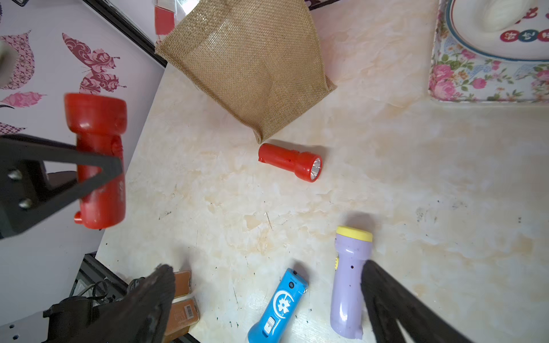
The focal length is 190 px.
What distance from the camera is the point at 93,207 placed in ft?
0.598

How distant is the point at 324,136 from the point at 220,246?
0.294 m

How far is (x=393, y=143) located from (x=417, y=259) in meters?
0.155

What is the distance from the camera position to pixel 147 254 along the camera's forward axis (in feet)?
1.621

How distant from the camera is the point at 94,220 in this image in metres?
0.186

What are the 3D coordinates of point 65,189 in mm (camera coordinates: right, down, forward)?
(-170, 20, 161)

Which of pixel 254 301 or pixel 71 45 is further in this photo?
pixel 71 45

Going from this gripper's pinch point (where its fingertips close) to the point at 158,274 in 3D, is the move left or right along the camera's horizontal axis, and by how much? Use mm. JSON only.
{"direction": "left", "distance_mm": 50}

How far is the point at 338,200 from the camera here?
315 mm

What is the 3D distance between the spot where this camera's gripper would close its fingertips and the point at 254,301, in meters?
0.291

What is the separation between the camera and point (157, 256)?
18.77 inches

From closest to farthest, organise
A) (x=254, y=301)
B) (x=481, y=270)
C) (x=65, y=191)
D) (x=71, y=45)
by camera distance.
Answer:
(x=65, y=191), (x=481, y=270), (x=254, y=301), (x=71, y=45)

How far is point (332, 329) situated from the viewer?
26.9 centimetres

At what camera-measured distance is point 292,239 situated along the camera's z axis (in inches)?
13.08

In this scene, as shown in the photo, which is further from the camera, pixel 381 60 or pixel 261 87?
pixel 381 60

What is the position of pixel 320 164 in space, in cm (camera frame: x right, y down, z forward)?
(9.1, -0.1, 33.3)

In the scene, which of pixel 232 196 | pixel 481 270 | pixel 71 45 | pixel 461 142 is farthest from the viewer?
pixel 71 45

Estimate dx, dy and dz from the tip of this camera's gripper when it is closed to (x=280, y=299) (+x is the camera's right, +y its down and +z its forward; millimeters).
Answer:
(19, 133, 186)

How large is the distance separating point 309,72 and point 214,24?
167mm

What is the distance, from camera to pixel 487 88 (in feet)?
0.863

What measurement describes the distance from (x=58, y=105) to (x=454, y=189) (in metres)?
0.946

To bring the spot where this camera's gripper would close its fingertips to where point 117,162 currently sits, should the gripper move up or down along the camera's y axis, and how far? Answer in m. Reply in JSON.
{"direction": "up", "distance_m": 0.052}

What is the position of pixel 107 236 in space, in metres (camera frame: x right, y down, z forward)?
(-0.505, 0.212, 0.607)

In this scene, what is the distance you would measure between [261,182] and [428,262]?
10.94 inches

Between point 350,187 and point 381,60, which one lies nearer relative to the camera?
point 350,187

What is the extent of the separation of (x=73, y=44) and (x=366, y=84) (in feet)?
2.763

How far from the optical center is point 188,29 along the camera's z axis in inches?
8.98
